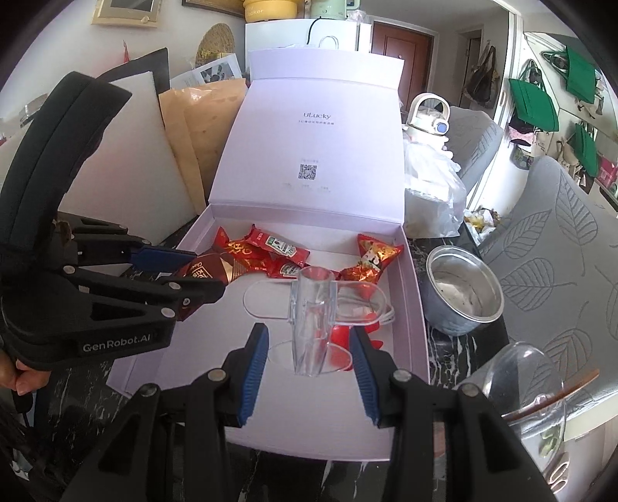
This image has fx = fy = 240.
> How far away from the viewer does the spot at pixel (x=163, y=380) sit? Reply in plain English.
Looking through the camera, the spot at pixel (x=163, y=380) is about 0.168 m away.
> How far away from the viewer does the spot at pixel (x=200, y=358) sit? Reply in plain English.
Looking through the camera, the spot at pixel (x=200, y=358) is about 0.188 m away.
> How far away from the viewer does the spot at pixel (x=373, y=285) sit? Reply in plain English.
Looking through the camera, the spot at pixel (x=373, y=285) is about 0.224 m away.
